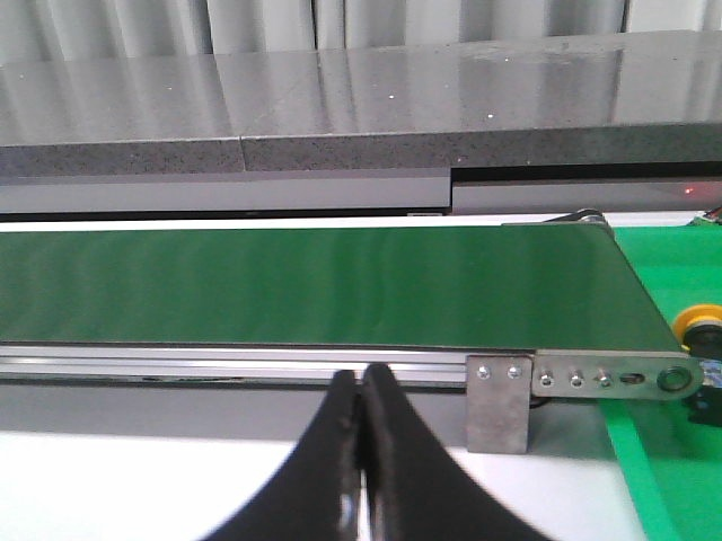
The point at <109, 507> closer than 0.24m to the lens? Nope
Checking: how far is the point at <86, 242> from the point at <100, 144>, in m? Somewhere around 0.196m.
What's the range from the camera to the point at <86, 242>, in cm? Around 45.1cm.
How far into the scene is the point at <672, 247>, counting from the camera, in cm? The depth is 47.1cm.
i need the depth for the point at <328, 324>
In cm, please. It's about 32.7cm away.
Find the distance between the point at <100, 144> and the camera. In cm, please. Estimated at 60.2cm.
